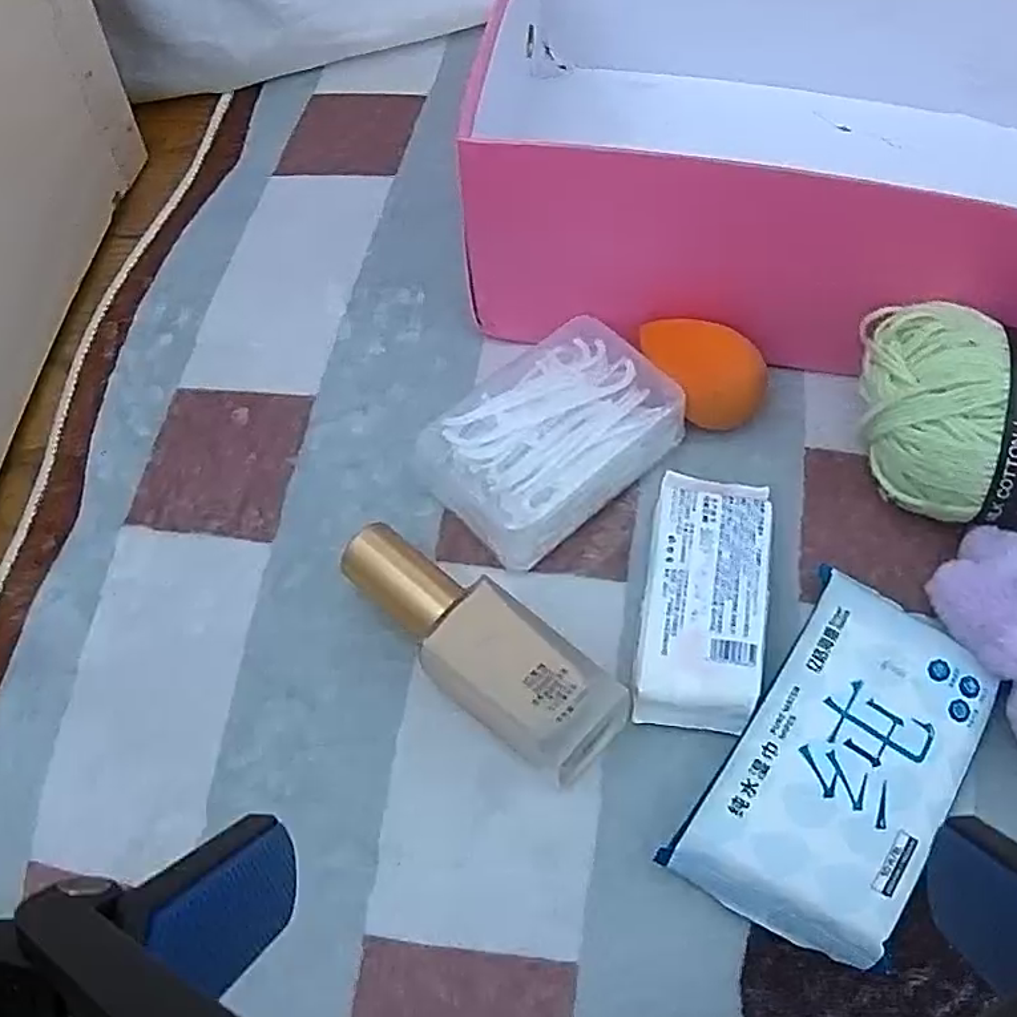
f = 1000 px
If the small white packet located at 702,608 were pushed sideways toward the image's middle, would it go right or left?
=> left
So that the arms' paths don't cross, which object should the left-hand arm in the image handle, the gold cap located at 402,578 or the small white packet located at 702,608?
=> the gold cap
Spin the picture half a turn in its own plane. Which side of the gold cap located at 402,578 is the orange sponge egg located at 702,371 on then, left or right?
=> left
